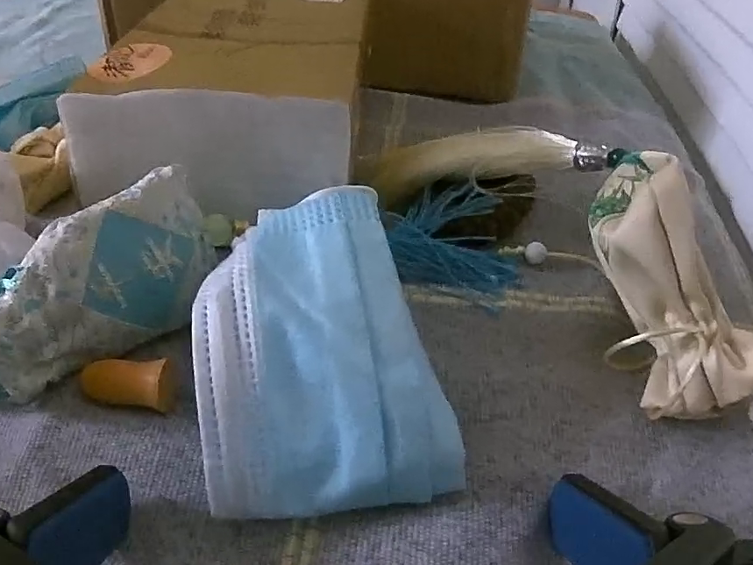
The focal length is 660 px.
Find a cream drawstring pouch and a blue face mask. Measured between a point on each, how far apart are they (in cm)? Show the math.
Cream drawstring pouch: pixel (712, 363), depth ≈ 15.2 cm
Blue face mask: pixel (322, 407), depth ≈ 14.7 cm
Offset across the image ≈ 10.2 cm
Depth offset = 15.2 - 14.7 = 0.5 cm
Total distance = √(offset across the image² + depth offset²) = √(10.2² + 0.5²) = 10.2 cm
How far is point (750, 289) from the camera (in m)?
0.222
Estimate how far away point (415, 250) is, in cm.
21.3
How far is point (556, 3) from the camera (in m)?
0.913
